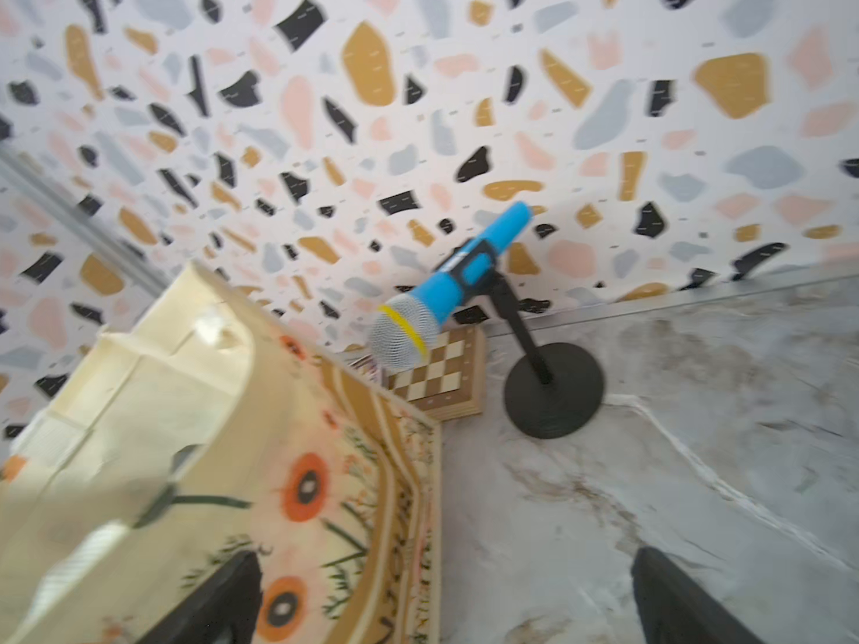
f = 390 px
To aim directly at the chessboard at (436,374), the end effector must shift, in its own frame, down.
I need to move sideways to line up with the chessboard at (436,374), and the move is 1.9 cm left.
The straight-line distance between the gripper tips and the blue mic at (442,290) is 22.6 cm.
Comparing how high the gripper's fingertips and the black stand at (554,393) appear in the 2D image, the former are lower.
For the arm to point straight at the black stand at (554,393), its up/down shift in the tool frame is 14.4 cm down.
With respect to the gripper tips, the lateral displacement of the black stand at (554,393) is 11.3 cm right.
